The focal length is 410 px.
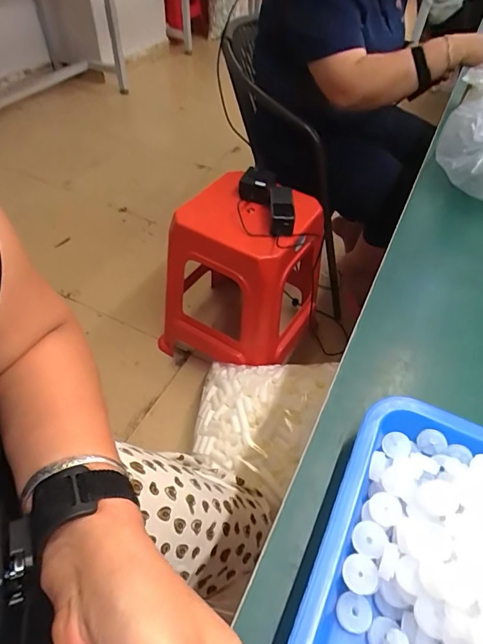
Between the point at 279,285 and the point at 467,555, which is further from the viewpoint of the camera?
the point at 279,285

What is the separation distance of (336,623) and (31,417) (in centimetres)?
23.6

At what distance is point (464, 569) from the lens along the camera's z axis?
0.788ft

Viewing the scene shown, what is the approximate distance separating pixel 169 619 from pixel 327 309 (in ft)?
4.554

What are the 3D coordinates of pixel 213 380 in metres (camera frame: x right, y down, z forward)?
(-0.073, 0.153, 1.089)

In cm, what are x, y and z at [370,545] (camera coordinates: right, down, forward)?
(8.3, 14.4, 26.7)

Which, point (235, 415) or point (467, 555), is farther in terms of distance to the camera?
point (235, 415)

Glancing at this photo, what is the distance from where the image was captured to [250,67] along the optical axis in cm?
123.9

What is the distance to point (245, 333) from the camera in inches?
44.07

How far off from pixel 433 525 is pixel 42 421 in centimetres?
26.6

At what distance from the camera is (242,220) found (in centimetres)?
102.2

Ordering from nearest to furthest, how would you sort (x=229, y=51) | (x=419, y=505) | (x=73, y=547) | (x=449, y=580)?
(x=73, y=547) < (x=449, y=580) < (x=419, y=505) < (x=229, y=51)

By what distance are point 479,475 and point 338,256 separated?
4.805 feet

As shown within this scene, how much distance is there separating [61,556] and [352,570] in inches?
6.70

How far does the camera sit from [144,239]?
6.014 feet

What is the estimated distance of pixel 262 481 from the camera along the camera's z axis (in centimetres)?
85.7

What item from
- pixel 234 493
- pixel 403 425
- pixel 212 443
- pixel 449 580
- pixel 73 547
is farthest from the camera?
pixel 212 443

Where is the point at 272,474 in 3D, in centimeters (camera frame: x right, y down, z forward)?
(6.5, 32.6, 88.8)

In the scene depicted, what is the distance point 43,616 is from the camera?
1.078 feet

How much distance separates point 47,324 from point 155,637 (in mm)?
224

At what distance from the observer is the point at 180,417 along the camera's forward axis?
1188 mm

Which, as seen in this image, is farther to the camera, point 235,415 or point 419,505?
point 235,415

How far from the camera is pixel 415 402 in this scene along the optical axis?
1.087 feet
